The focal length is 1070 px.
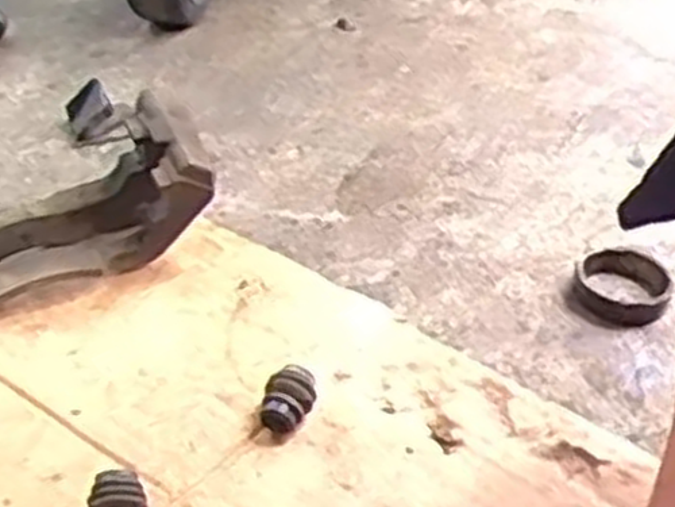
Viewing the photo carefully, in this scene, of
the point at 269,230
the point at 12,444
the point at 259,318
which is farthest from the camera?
the point at 269,230

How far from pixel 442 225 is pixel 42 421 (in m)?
0.26

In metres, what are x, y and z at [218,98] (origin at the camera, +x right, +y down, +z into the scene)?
(-0.082, -0.107, 0.730)

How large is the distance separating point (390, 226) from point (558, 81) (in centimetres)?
22.0

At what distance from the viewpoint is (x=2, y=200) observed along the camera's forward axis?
63.4 cm

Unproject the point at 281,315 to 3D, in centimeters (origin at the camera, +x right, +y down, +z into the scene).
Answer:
(-2.8, 3.1, 54.1)

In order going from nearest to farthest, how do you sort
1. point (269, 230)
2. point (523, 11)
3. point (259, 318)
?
point (259, 318), point (269, 230), point (523, 11)

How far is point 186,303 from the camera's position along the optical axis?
54.8 centimetres

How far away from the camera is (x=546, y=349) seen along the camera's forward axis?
548mm

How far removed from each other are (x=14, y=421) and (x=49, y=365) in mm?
39

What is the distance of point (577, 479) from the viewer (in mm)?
467

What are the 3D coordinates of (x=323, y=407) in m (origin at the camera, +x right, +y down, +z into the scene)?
(-0.006, 0.070, 0.486)

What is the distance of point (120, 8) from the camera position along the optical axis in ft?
2.70

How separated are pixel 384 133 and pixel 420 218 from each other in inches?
3.76

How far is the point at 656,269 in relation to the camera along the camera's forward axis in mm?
596

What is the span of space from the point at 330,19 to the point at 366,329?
37.7cm

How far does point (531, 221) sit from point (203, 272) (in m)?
0.20

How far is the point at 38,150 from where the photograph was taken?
0.67 meters

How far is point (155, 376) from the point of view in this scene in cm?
50.0

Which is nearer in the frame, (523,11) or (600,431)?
(600,431)

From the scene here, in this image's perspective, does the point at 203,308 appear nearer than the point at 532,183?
Yes

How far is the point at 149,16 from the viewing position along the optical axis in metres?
0.80

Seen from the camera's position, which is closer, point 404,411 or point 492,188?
point 404,411
